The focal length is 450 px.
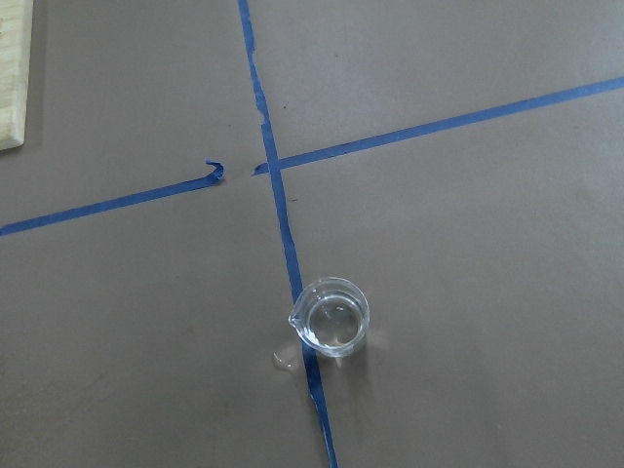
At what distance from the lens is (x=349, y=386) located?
0.34m

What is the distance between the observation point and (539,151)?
1.262 ft

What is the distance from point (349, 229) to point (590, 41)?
28.8 cm

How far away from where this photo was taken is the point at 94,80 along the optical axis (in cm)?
46.0

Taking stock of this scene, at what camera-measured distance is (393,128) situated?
40.6 cm

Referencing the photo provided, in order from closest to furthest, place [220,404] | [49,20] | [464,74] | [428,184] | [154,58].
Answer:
[220,404], [428,184], [464,74], [154,58], [49,20]

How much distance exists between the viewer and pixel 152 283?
381 mm

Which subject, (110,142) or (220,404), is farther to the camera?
(110,142)

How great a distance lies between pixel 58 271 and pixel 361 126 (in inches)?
11.69

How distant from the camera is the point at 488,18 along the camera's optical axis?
43.5 centimetres

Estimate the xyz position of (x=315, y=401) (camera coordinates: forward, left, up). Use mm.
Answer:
(337, -2, -126)

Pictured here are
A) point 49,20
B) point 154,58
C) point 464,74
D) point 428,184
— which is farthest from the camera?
point 49,20

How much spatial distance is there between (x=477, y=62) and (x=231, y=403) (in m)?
0.37

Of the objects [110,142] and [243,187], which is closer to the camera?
[243,187]

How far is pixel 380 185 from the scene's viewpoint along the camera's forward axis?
38.9 cm

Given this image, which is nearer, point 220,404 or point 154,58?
point 220,404

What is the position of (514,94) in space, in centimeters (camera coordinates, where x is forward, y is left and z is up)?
(40.5, -18.1, 12.5)

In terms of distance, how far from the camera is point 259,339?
0.36 m

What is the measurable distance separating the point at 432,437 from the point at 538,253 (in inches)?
6.42

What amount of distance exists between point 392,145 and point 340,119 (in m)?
0.05

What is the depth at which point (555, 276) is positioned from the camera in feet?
1.15

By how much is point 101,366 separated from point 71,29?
14.24 inches

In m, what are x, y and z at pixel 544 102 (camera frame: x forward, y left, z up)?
(0.399, -0.205, 0.115)
